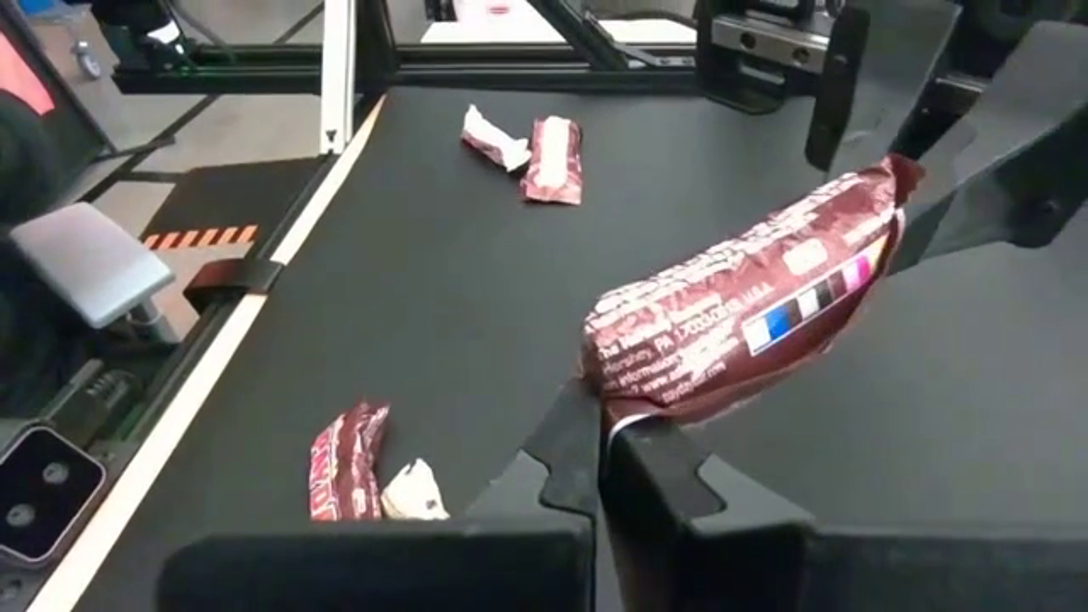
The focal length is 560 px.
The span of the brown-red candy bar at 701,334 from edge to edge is 3 centimetres.
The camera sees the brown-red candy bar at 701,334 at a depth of 10 centimetres.
